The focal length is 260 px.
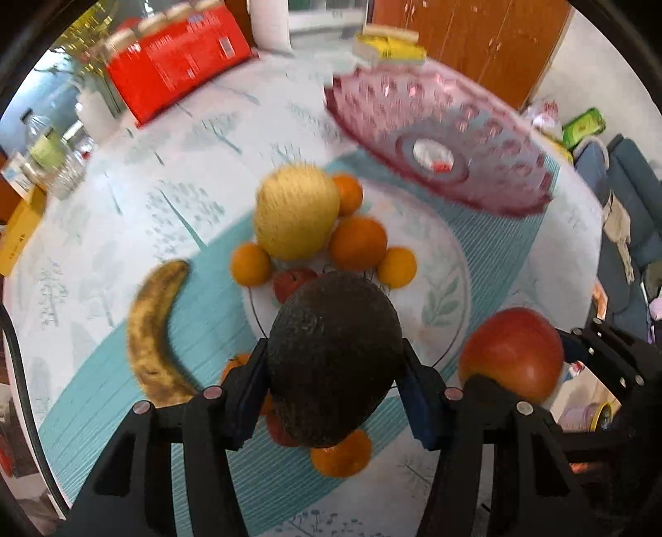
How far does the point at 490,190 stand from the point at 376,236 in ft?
0.557

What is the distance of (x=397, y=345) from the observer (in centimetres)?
10.3

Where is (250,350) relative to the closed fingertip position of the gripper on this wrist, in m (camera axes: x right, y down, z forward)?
(-0.061, 0.020, 0.056)

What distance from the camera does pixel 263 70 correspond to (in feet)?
1.189

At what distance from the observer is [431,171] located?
263mm

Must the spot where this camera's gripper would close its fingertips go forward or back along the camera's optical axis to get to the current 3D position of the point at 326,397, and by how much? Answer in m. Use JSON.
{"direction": "back", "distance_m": 0.042}

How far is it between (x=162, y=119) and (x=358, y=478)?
55.5 centimetres

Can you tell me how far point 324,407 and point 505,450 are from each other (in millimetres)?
69

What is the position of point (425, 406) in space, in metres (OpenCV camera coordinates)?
(0.033, 0.043, 0.075)

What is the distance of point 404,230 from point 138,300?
24.6 cm

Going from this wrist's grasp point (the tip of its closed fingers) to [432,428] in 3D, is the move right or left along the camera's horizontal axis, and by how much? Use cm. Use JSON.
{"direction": "right", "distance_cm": 3.2}

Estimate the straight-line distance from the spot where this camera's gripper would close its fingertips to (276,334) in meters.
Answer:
0.042

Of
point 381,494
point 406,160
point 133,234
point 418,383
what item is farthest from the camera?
point 406,160

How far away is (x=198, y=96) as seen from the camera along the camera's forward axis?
0.327 metres

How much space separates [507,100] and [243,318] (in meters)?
1.003

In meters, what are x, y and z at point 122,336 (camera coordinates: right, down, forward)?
(-0.199, 0.054, 0.180)

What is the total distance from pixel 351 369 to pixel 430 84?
395mm

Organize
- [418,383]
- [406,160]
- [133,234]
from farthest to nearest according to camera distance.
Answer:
[406,160] → [133,234] → [418,383]

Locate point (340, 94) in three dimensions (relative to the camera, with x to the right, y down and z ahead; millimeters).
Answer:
(12, -203, 225)

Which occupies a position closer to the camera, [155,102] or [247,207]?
[247,207]

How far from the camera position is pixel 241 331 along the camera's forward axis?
0.192m

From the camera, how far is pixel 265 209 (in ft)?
0.533

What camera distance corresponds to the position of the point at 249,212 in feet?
0.762

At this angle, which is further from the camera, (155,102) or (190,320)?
(155,102)

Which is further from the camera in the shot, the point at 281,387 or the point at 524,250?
the point at 524,250

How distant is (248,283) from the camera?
0.615 ft

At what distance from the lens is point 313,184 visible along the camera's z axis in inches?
6.46
